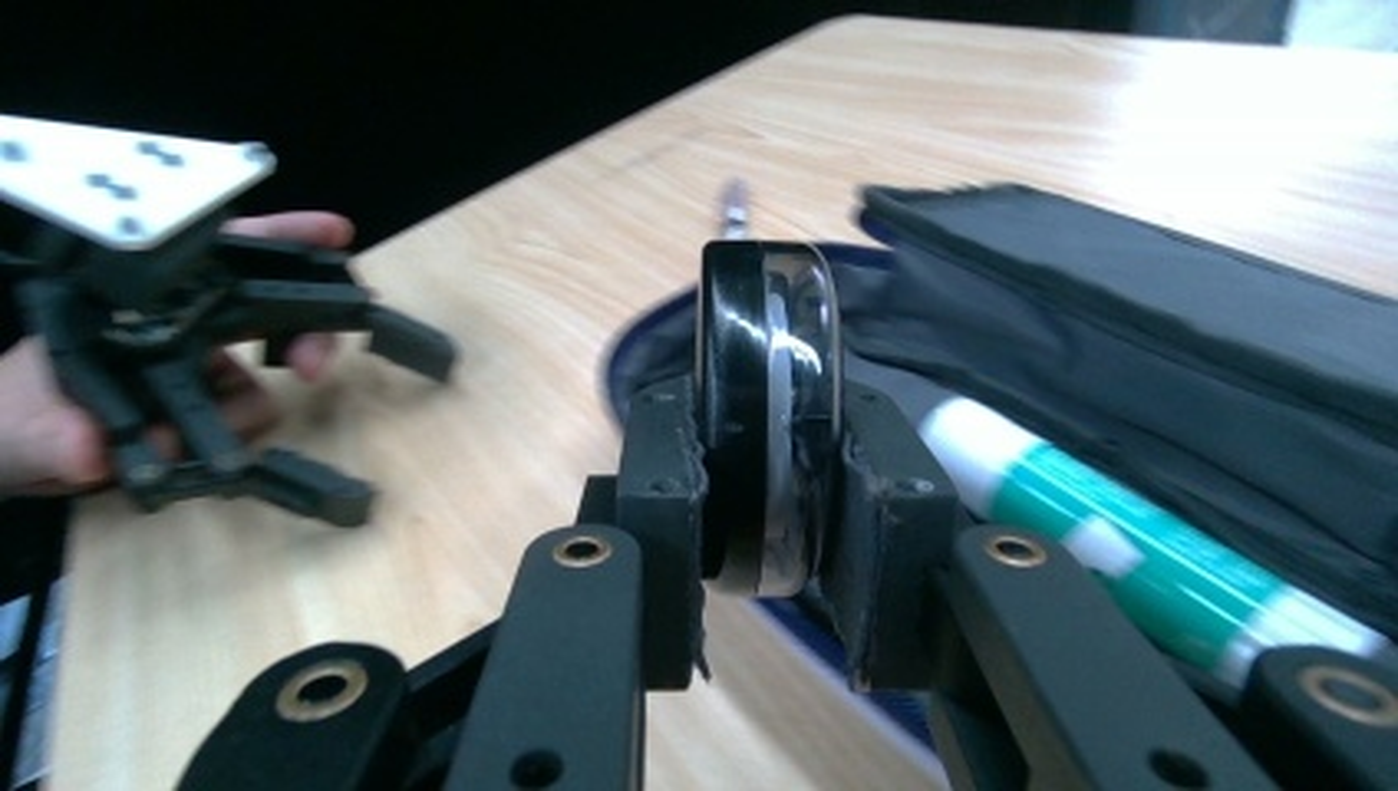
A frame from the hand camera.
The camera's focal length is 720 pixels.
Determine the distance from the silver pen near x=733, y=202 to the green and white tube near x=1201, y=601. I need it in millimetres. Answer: 276 mm
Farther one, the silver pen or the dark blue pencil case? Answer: The silver pen
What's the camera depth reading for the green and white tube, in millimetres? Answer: 140 mm
